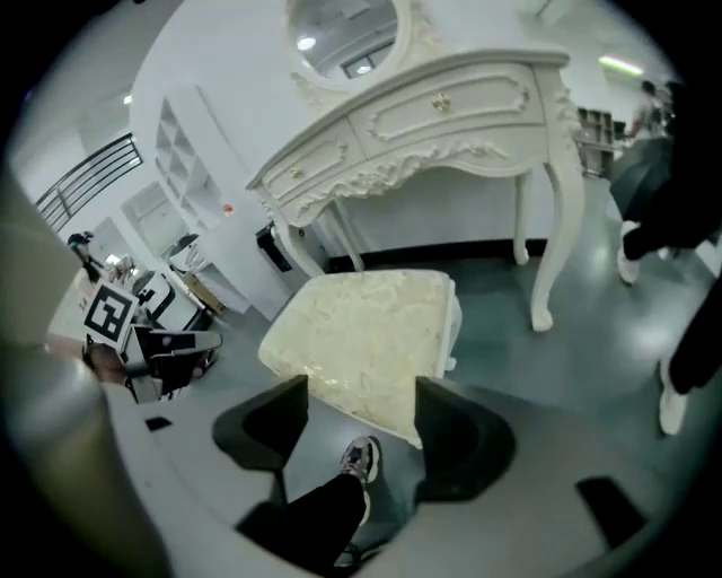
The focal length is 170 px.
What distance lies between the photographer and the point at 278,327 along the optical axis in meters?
0.37

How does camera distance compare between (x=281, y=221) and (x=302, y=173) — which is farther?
(x=281, y=221)

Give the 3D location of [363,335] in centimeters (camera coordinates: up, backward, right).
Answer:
(-7.5, -26.8, 0.3)

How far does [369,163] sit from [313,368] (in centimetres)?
44.5

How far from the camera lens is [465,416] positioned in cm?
4.5

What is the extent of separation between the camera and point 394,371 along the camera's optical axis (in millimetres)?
213

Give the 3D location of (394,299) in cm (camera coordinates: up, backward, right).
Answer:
(-1.8, -28.7, 5.6)

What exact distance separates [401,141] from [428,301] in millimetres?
331

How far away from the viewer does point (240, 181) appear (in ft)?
3.12

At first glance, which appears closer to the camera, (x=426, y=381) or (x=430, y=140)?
(x=426, y=381)

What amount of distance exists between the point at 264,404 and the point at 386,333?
216 mm

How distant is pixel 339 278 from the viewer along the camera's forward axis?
39.5 cm

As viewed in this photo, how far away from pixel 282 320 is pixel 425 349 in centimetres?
32.0

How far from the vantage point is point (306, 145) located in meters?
0.34

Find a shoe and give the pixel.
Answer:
[359, 461]

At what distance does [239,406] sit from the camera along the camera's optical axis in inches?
1.84

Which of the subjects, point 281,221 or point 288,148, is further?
point 281,221

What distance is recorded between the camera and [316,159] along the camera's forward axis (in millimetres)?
369
